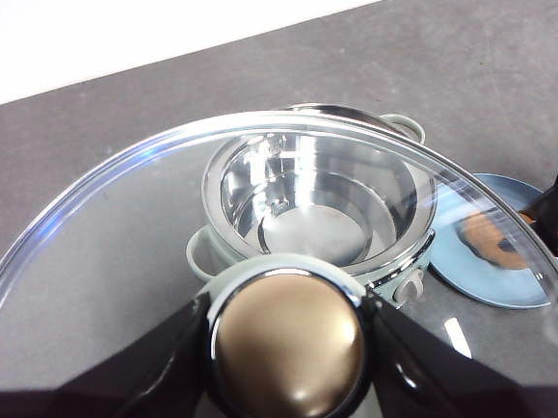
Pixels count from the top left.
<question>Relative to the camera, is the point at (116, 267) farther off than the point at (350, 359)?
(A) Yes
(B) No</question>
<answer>(A) Yes</answer>
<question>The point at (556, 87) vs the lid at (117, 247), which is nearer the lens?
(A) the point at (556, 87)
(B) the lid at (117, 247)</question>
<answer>(B) the lid at (117, 247)</answer>
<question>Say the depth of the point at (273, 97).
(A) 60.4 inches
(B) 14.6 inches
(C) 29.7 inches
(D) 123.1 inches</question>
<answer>(C) 29.7 inches</answer>
